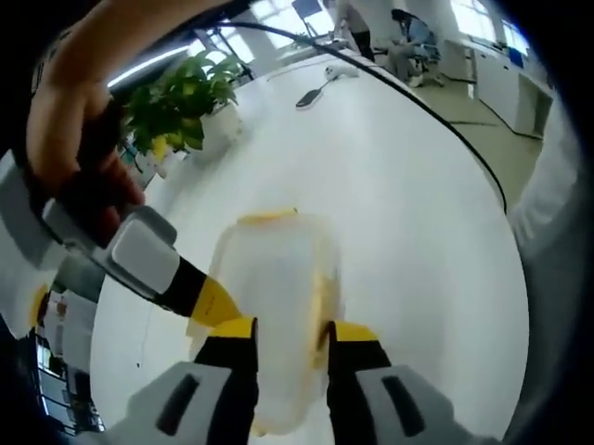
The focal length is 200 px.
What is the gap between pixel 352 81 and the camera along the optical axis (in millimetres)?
471

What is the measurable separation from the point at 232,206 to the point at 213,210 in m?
0.052

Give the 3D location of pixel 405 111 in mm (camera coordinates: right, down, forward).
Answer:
(223, -239, 294)

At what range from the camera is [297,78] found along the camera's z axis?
0.718 metres

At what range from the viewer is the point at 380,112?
31.9cm

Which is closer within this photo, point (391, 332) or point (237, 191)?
point (391, 332)

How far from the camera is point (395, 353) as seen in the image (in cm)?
13.0

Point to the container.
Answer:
(274, 306)

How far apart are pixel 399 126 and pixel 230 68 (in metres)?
0.407

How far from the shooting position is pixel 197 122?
372 mm

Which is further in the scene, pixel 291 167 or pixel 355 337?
pixel 291 167

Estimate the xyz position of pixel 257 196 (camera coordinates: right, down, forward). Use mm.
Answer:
(-61, -57, 318)

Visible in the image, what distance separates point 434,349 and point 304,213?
0.718ft

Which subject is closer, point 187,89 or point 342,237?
point 342,237

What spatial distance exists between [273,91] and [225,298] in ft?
2.952

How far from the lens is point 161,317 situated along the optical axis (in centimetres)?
26.7

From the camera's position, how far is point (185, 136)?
1.186ft

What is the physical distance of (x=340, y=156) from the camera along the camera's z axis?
11.41 inches
